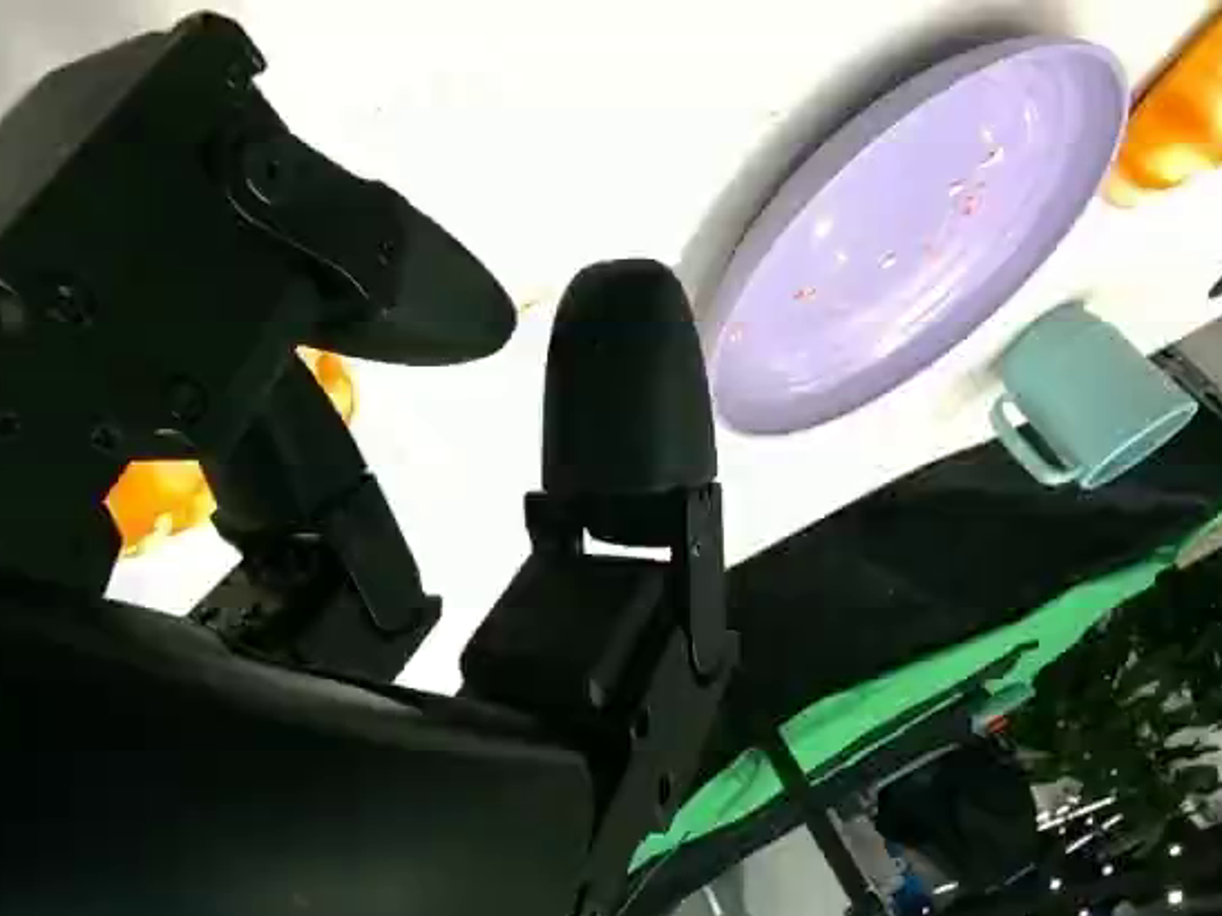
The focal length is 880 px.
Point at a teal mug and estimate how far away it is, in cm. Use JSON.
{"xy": [1089, 401], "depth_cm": 51.3}
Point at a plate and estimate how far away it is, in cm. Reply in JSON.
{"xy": [923, 224], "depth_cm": 36.8}
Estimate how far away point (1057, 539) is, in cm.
94.4
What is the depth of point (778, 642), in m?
0.876
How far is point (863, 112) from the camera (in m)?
0.278
